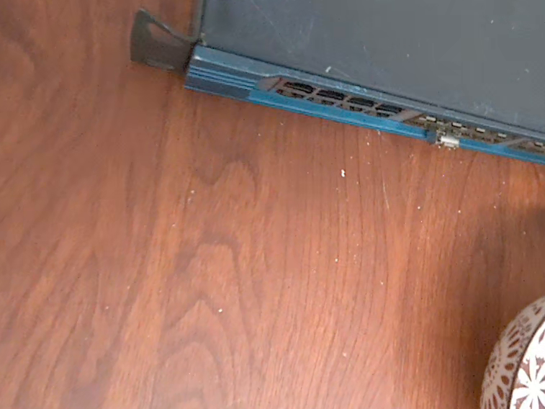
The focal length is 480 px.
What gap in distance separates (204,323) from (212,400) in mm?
29

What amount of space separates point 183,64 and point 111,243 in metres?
0.069

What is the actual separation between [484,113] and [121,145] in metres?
0.150

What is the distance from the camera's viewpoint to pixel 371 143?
23.4 cm

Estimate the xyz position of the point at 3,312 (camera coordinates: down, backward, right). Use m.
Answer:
(0.033, -0.202, -0.087)

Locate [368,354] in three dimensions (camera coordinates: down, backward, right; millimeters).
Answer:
(66, -232, 47)

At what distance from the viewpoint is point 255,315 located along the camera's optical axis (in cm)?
22.0

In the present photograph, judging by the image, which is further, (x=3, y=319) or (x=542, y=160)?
(x=542, y=160)

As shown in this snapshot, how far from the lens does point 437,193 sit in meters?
0.242

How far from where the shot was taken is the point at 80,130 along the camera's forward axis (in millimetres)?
207

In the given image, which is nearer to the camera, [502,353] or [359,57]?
[359,57]

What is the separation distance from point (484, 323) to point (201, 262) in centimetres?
14.9

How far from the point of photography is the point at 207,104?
8.53 inches

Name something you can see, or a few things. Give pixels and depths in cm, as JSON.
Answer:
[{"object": "wooden table", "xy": [23, 165], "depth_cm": 20.3}, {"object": "breakfast bowl", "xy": [539, 389], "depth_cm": 23.5}]

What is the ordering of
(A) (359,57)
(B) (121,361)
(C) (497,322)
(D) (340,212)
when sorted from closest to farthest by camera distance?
(A) (359,57), (B) (121,361), (D) (340,212), (C) (497,322)

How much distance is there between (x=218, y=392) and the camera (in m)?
0.217

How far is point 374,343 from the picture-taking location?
0.233 meters

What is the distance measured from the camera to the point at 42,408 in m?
0.204
